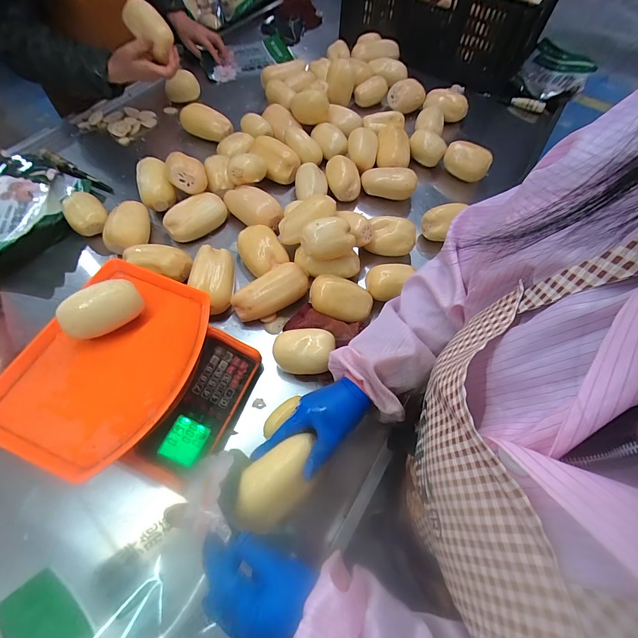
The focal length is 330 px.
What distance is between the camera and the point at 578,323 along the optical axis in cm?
19.6

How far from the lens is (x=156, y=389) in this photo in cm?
45.1

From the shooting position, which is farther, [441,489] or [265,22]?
[265,22]

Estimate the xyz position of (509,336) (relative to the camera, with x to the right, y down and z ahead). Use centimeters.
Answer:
(13.5, 1.2, 23.5)

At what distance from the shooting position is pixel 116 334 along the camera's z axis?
48.5 centimetres

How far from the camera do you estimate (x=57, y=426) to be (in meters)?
0.42

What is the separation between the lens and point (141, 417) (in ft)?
1.43

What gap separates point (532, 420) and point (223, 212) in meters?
0.68

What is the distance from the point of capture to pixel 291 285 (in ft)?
1.98

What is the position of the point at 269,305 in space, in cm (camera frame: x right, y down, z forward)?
(-8.9, -2.5, 60.0)

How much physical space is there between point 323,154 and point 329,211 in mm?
250

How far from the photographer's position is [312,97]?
0.76 meters

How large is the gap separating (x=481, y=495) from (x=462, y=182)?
81.4 centimetres

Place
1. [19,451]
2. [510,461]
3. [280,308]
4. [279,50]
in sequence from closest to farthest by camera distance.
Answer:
1. [510,461]
2. [19,451]
3. [280,308]
4. [279,50]

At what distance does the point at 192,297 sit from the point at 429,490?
415 millimetres

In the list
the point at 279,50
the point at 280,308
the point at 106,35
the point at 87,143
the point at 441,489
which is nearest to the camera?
the point at 441,489

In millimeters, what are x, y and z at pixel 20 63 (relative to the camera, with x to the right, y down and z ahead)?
(-649, -555, 719)

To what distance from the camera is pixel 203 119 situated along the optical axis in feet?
2.65

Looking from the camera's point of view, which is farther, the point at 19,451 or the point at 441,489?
the point at 19,451

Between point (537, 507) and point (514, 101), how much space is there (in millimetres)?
1172

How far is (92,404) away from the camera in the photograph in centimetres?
44.1

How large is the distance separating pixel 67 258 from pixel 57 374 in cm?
34.8

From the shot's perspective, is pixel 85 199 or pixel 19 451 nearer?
pixel 19 451
